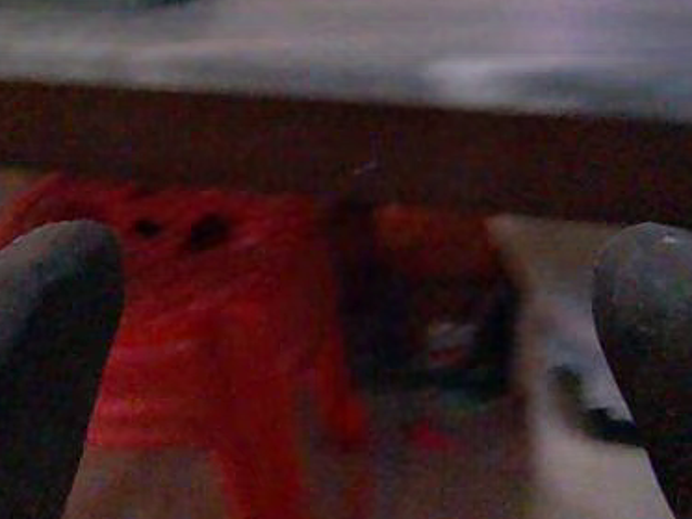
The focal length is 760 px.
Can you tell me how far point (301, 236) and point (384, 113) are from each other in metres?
0.29

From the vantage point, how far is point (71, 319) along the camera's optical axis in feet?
0.27

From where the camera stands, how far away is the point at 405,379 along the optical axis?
3.303 ft

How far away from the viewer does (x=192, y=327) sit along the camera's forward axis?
52.3cm

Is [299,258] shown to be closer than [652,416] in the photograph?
No

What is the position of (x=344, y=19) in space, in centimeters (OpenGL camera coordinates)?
(-0.1, 11.0, -34.1)

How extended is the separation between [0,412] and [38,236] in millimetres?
27

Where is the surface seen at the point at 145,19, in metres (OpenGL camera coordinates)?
(-0.092, 0.110, -0.337)

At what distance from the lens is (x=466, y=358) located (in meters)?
0.97

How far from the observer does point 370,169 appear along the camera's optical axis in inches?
13.39

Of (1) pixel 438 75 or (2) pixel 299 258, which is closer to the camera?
(1) pixel 438 75

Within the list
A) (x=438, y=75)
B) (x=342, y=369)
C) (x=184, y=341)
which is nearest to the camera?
(x=438, y=75)

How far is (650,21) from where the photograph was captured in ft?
1.13

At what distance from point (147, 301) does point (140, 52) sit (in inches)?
9.94

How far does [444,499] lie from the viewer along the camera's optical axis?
93.1cm

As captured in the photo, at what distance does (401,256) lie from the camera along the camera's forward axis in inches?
35.41

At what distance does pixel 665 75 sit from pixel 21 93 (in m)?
0.28

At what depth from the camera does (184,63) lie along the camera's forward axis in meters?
0.31

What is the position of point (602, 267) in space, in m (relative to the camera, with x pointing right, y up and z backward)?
(0.035, -0.001, -0.104)

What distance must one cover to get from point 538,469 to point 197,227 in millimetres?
491

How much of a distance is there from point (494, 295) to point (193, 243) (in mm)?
440

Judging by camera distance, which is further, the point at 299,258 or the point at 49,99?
the point at 299,258

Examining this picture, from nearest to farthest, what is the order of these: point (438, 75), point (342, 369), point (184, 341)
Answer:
point (438, 75) < point (184, 341) < point (342, 369)
